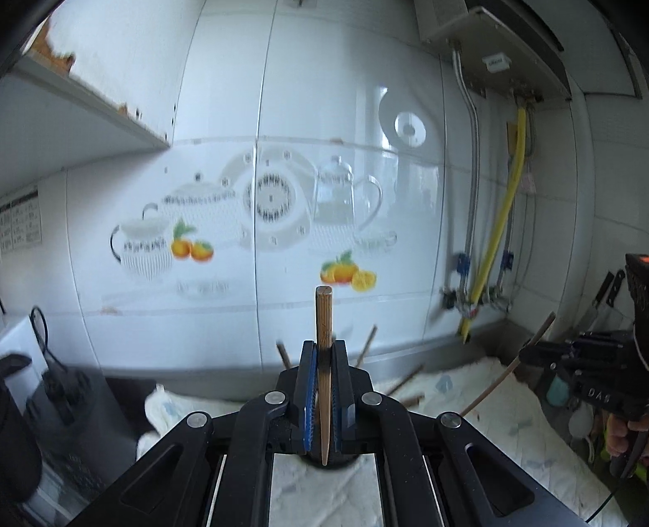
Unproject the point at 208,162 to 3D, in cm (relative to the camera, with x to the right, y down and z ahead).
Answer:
(-16.1, -14.3, 31.3)

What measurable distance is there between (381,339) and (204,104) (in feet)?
1.670

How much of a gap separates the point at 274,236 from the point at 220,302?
13.0 cm

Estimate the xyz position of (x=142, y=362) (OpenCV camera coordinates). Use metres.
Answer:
(-0.323, 0.168, 0.344)

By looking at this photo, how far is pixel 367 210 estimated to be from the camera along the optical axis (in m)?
0.401

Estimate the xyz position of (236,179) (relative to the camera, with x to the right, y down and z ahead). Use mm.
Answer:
(-123, -119, 331)

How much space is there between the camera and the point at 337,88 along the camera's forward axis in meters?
0.336

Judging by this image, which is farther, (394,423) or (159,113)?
(159,113)

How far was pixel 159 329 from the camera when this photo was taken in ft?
1.126

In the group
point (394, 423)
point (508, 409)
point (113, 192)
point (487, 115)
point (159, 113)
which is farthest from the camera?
point (487, 115)

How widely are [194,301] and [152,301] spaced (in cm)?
7.2

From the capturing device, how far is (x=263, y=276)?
1.238ft

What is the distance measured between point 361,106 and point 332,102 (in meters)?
0.048

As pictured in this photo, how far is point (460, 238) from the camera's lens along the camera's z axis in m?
0.473

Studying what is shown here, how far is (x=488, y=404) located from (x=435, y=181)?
1.578 feet

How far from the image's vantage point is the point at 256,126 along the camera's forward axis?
320 mm

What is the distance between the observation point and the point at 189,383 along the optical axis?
1.151 ft

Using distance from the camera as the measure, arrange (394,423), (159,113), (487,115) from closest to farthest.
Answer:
1. (394,423)
2. (159,113)
3. (487,115)

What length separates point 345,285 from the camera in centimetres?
42.1

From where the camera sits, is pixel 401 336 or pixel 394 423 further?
pixel 401 336

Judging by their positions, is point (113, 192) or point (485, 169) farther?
point (485, 169)

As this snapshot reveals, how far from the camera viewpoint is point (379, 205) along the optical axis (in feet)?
1.326

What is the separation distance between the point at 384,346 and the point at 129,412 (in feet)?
1.680
